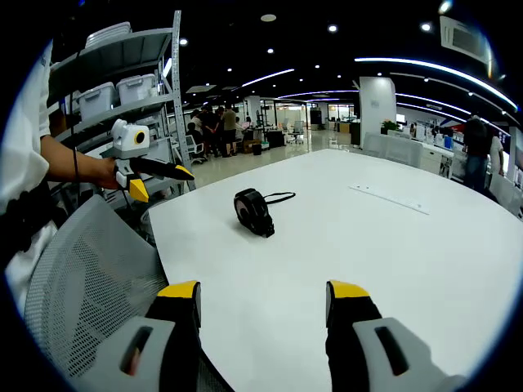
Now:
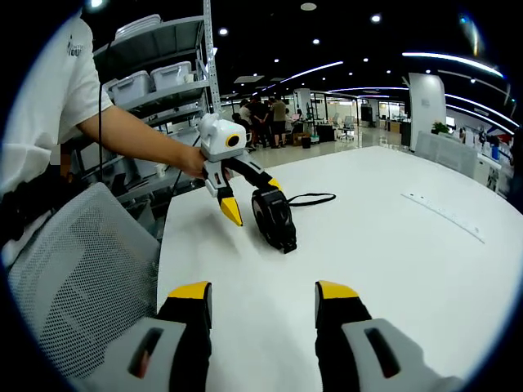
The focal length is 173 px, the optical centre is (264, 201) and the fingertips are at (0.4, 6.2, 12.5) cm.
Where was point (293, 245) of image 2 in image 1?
[272, 230]
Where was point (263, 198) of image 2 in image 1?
[247, 197]
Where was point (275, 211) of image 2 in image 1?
[257, 206]
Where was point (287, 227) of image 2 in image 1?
[265, 218]
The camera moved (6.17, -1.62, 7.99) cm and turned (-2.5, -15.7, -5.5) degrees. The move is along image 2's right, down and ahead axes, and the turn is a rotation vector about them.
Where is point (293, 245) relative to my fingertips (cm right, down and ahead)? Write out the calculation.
Same point in image 1: (272, 230)
Lens distortion: small
Corrected for the turn = (272, 230) rotated by (2.5, 15.7, 5.5) degrees = (318, 227)
Disparity in x = 318 - 293 = 25 px
Pixels from centre = 318 - 264 = 54 px
Depth = (focal length * move right - pixels from centre * move ahead) / disparity = (173 * 6.17 - 54 * 7.99) / 25 = (1067.41 - 431.46) / 25 = 635.95 / 25 = 25.4 cm
Right of the camera ~ 4.5 cm
Down from the camera ~ 6.7 cm
Offset = (right, down, depth) - fingertips = (4.5, 6.7, 25.4) - (0.4, 6.2, 12.5) = (4.1, 0.5, 12.9) cm
Would the fingertips close on that exact spot? no
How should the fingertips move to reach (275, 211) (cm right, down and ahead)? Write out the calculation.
Same point in image 1: (257, 206)
Lens distortion: small
Corrected for the turn = (257, 206) rotated by (2.5, 15.7, 5.5) degrees = (305, 200)
Disparity in x = 305 - 275 = 30 px
Pixels from centre = 305 - 264 = 41 px
Depth = (focal length * move right - pixels from centre * move ahead) / disparity = (173 * 6.17 - 41 * 7.99) / 30 = (1067.41 - 327.59) / 30 = 739.82 / 30 = 24.7 cm
Right of the camera = (x - centre x) * depth / focal length = (275 - 264) * 24.7 / 173 = 1.6 cm
Down from the camera = (y - centre y) * depth / focal length = (211 - 201) * 24.7 / 173 = 1.4 cm
Offset = (right, down, depth) - fingertips = (1.6, 1.4, 24.7) - (0.4, 6.2, 12.5) = (1.2, -4.8, 12.2) cm
Would the fingertips close on that exact spot? no
